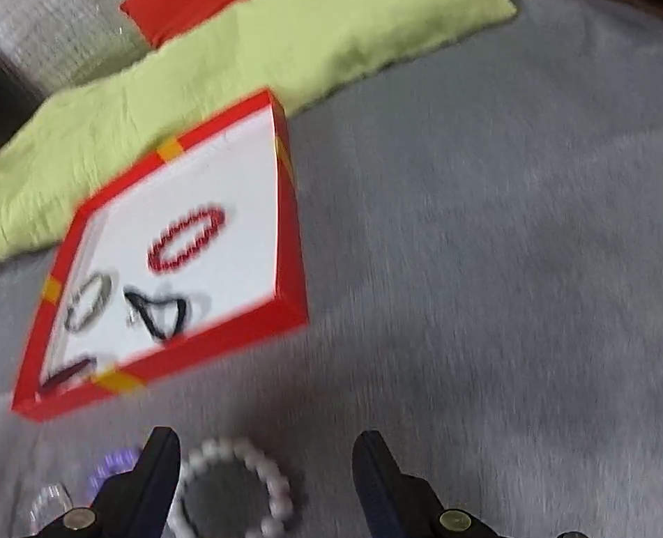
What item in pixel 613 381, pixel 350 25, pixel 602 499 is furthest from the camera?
pixel 350 25

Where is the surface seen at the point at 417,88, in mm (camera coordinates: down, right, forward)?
(-155, 77, 340)

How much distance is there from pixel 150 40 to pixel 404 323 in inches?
35.40

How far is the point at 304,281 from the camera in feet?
0.794

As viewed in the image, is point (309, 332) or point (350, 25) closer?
point (309, 332)

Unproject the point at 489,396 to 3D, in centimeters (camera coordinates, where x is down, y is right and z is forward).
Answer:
(4.9, 6.5, 16.0)

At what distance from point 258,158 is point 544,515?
1.045 feet

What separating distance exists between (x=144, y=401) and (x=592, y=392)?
0.792ft

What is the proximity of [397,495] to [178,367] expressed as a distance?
0.613 ft

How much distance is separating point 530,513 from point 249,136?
1.192 feet

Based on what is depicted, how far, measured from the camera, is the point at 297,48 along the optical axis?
377mm

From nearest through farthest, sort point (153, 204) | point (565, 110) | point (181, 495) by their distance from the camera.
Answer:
point (181, 495), point (565, 110), point (153, 204)

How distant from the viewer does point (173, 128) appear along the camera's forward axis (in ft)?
1.347

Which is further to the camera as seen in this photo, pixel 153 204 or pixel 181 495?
pixel 153 204

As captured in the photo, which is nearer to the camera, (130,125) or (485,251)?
(485,251)

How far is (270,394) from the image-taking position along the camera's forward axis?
0.202m

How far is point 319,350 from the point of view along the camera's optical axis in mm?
209

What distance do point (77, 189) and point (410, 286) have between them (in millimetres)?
398

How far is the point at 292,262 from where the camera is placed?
0.233m

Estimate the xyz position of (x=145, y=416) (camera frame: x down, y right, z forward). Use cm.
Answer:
(8.7, -11.0, 22.7)

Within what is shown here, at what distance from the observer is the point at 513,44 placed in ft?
1.086

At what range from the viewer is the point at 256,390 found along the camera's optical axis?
207mm

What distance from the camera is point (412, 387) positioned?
0.579 ft
